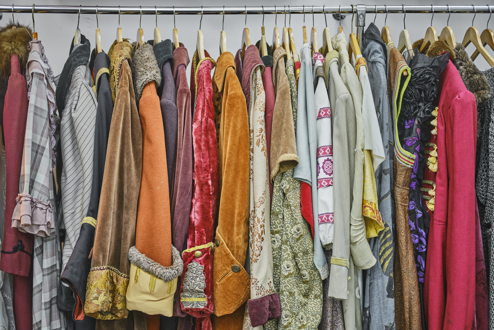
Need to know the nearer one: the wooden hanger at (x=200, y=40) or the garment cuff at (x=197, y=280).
the garment cuff
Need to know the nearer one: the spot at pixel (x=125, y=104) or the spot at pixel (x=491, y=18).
the spot at pixel (x=125, y=104)
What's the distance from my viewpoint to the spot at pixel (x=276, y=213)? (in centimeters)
102.8 cm
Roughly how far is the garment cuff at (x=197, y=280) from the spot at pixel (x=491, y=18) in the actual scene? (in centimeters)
140.3 cm
